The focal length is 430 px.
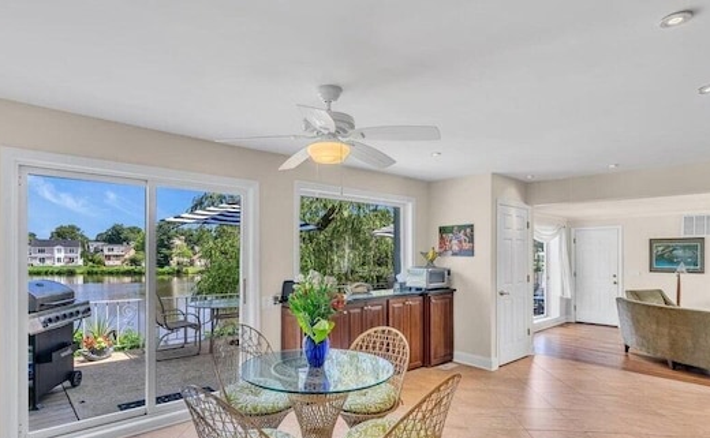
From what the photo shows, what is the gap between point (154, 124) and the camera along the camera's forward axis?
10.9ft

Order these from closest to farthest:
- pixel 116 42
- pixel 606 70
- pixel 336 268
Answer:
1. pixel 116 42
2. pixel 606 70
3. pixel 336 268

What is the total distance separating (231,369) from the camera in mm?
3586

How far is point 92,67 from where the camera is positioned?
230 cm

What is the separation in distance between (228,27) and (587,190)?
17.1 feet

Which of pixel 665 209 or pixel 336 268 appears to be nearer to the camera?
pixel 336 268

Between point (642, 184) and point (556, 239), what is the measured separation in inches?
149

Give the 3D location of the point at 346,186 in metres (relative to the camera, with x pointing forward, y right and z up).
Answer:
(5.04, -0.11, 0.38)

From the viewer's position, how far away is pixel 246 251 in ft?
13.4

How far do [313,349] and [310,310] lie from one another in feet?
0.92

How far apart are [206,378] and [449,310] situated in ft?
10.5

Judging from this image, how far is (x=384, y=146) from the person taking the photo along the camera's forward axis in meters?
4.07

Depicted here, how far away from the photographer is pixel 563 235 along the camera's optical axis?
29.2 ft

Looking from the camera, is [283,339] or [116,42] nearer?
[116,42]

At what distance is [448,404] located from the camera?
2094 mm

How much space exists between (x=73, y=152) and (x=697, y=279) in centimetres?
933

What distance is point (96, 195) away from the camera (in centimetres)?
323

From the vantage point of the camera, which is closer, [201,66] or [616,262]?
[201,66]

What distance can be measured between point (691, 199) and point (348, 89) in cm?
604

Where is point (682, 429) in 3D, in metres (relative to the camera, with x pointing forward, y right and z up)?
(3.65, 2.71, -1.75)

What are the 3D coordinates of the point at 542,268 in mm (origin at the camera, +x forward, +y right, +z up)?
(8782, 3769, -1000)

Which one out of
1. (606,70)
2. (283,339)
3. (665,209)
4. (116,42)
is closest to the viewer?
(116,42)

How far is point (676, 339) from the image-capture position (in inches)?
215
